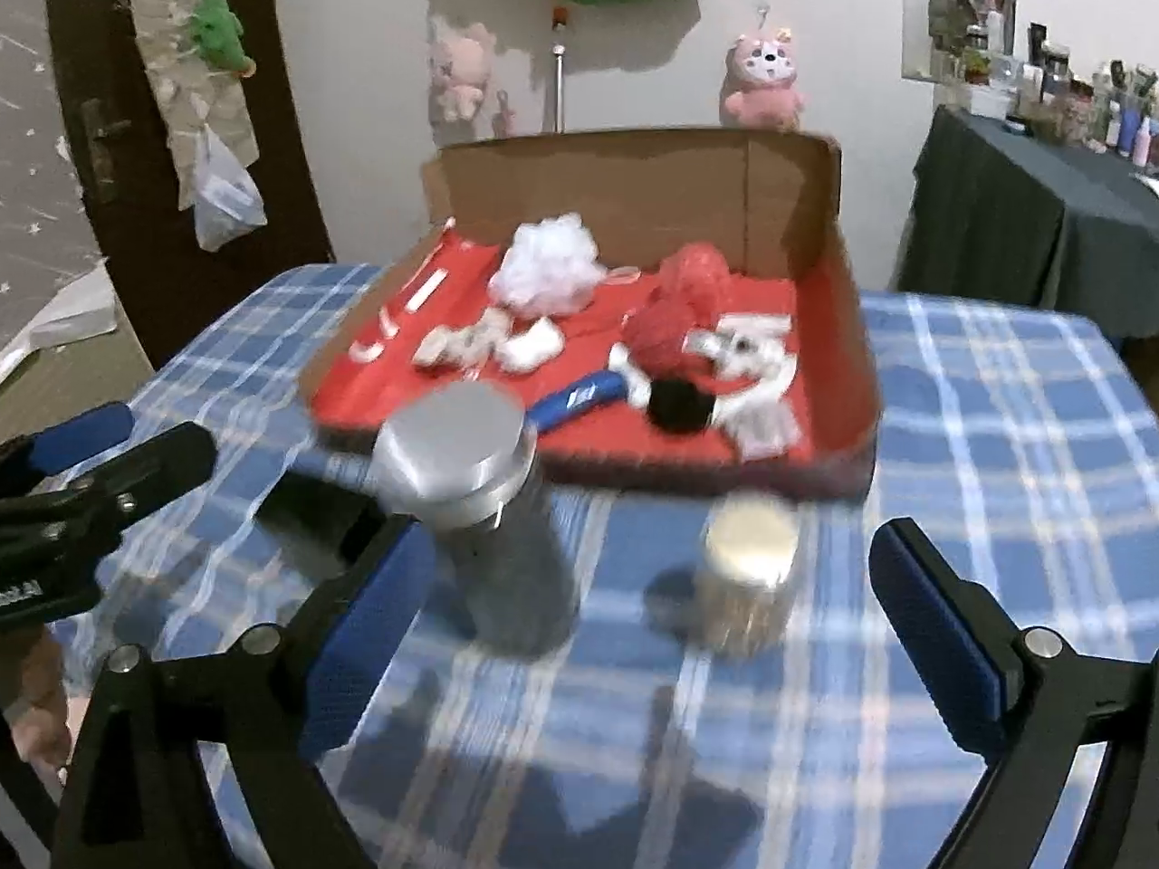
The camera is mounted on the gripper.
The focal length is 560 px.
- Okay, so there's the red sponge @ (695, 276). Is the white pouch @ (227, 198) closer to the camera than that, or farther?
- Farther
- Which direction, right or left, gets the white pouch over to the red sponge?
- Right
- Is the red sponge narrower than 0.13 m or not? (yes/no)
- Yes
